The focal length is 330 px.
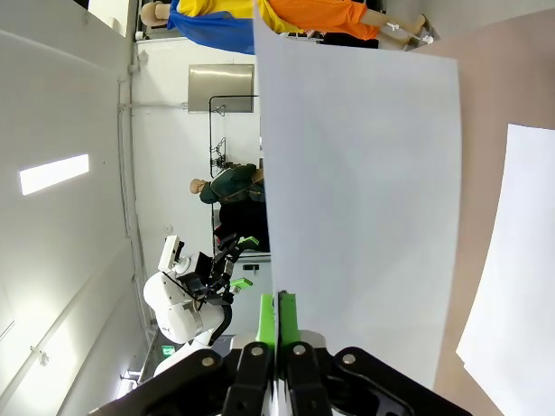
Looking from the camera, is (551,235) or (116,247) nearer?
(551,235)

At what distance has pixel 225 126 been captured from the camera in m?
4.178

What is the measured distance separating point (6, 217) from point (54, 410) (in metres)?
1.527

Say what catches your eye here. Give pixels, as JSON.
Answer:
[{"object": "hanging sheet", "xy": [356, 190]}]

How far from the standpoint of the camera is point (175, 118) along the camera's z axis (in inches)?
160.59

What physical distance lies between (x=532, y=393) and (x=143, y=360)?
204.75 inches

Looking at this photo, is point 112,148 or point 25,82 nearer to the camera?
point 25,82

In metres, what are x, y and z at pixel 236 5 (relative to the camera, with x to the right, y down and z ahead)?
(-0.218, -1.095, 1.522)

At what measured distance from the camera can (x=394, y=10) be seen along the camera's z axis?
6.828 ft

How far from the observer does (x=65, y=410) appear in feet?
6.404

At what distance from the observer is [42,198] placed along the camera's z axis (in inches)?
83.37

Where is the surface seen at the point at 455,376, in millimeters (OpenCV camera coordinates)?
(244, 229, 356)

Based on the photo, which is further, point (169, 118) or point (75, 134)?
point (169, 118)

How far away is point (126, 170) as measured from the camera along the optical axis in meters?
3.962

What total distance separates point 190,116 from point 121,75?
1.095m

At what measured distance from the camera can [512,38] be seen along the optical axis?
246mm

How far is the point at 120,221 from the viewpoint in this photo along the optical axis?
3.878 m

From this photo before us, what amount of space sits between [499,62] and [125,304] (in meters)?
4.530
